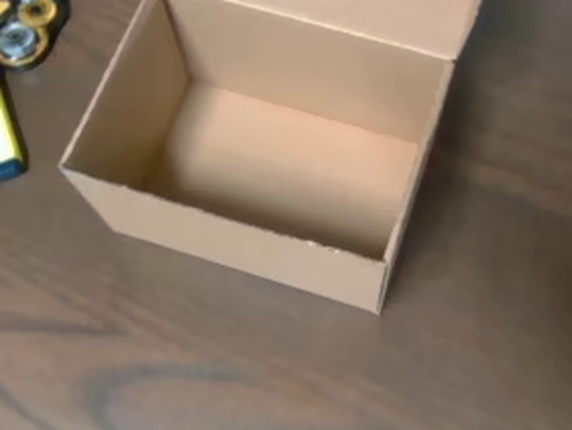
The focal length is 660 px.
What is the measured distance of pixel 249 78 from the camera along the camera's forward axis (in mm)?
478

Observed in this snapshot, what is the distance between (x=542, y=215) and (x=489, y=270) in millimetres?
56

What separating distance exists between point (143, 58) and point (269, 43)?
7.9cm

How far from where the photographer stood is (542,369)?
0.41 meters

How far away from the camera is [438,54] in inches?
15.03

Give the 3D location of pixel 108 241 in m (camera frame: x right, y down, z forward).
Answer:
(-0.121, 0.019, 0.464)

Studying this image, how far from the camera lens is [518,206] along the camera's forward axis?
45.0cm

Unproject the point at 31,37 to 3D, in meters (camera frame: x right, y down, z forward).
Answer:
(-0.190, -0.132, 0.520)

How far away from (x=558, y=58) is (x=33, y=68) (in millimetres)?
399

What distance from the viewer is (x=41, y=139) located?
0.50 meters

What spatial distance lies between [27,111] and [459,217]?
0.33m

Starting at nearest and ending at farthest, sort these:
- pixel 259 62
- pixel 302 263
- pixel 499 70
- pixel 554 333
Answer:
pixel 302 263
pixel 554 333
pixel 259 62
pixel 499 70

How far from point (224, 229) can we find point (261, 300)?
8.3cm

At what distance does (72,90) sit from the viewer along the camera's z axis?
0.51m

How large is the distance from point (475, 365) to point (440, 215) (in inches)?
4.17

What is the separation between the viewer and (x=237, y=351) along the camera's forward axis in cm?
42.7

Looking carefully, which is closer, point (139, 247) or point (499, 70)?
point (139, 247)

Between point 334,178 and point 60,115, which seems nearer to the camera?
point 334,178

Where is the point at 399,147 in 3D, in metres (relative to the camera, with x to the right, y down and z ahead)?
(0.083, -0.048, 0.474)

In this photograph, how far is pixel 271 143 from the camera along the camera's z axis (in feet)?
1.59

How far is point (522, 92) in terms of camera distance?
1.591ft

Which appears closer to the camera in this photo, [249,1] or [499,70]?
[249,1]

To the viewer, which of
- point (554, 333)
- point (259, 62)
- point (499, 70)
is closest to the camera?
point (554, 333)
